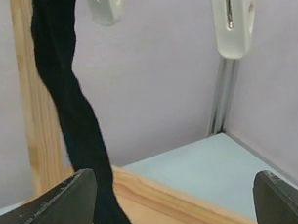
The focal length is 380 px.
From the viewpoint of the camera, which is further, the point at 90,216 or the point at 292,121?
the point at 292,121

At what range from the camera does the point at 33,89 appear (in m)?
0.490

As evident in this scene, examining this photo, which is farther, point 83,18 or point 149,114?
point 149,114

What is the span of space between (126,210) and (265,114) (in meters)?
0.362

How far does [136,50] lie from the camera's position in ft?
2.295

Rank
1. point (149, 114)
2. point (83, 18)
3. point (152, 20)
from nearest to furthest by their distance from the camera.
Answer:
point (83, 18) → point (152, 20) → point (149, 114)

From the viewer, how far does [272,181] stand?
0.124 m

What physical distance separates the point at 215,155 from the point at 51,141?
1.266 feet

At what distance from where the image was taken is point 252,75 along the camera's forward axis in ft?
2.634

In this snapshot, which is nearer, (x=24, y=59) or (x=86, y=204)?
(x=86, y=204)

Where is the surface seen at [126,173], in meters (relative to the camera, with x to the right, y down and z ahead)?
(-0.038, 0.106, 0.657)

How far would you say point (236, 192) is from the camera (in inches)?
27.86

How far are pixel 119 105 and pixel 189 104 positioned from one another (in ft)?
0.600

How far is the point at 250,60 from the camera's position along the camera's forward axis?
80.0 cm

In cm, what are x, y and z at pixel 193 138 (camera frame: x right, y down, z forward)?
(10.5, 6.3, 90.5)

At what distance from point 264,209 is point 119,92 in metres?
0.602

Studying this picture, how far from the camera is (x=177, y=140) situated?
875mm

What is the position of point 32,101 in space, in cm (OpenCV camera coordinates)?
(-14.7, -1.3, 49.9)

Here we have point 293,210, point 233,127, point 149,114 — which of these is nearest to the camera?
point 293,210

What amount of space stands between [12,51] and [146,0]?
23.8 cm

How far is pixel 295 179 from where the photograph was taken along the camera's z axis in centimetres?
75.7

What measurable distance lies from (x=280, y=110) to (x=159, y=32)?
0.287 metres

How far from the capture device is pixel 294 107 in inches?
28.65
